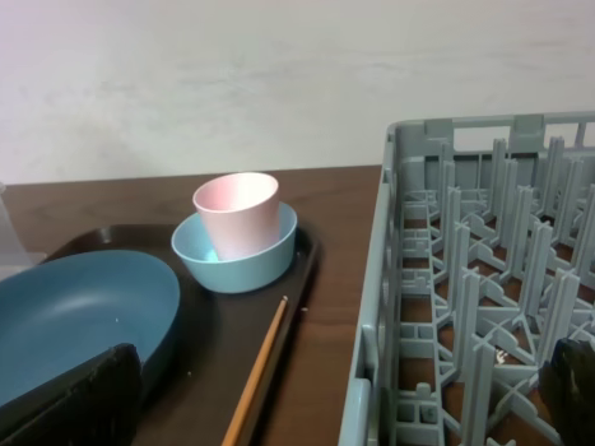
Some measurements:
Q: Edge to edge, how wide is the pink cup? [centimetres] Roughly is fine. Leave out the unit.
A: 7
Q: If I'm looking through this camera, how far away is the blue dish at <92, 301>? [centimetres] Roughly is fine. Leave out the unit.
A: 38
